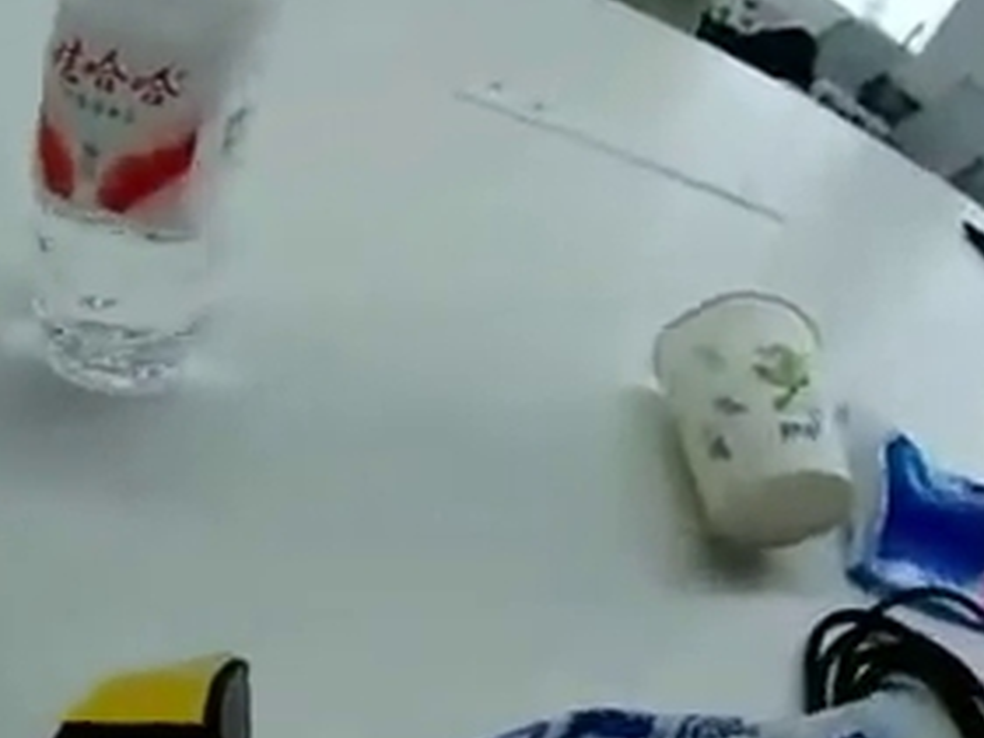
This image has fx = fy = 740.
Tip to tip, the white paper cup measures about 9.7 centimeters.
The estimated depth of the white paper cup from the camera is 27.0 centimeters.
The white paper cup is approximately 5.7 centimeters in width.
